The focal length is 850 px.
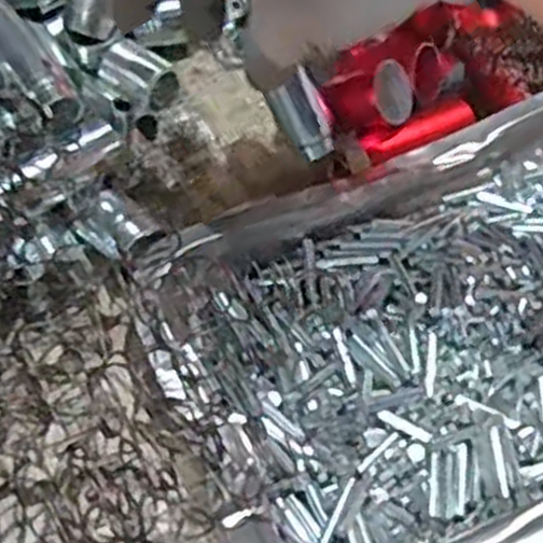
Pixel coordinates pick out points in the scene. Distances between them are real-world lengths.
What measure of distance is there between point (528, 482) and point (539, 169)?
16.3 centimetres

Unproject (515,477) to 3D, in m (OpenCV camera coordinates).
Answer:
(0.094, 0.080, 0.319)

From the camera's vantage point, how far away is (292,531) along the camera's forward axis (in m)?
0.311

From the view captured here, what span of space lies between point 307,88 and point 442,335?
0.125 m

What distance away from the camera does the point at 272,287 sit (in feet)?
1.236

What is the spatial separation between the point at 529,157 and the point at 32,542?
281mm

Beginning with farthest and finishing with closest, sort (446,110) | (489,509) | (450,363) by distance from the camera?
(446,110) → (450,363) → (489,509)

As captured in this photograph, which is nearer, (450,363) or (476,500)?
(476,500)

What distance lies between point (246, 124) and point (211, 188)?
4.4 cm

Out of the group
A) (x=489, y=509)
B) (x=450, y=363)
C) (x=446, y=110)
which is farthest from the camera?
(x=446, y=110)

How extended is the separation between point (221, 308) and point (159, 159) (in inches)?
3.60

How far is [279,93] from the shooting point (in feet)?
1.243

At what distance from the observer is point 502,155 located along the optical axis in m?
0.414

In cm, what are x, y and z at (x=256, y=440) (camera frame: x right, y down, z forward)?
(-0.5, 6.5, 32.9)

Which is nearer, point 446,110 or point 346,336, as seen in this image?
point 346,336

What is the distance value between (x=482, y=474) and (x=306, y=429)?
0.231 feet

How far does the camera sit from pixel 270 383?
0.348 meters

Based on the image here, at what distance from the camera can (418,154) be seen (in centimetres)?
39.6

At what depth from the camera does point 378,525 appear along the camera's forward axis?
1.024 ft

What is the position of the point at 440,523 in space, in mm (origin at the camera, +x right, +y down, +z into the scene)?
(63, 94, 312)

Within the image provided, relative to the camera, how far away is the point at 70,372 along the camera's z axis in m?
0.355

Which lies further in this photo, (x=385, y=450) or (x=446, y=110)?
(x=446, y=110)

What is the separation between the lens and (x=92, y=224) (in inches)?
15.12
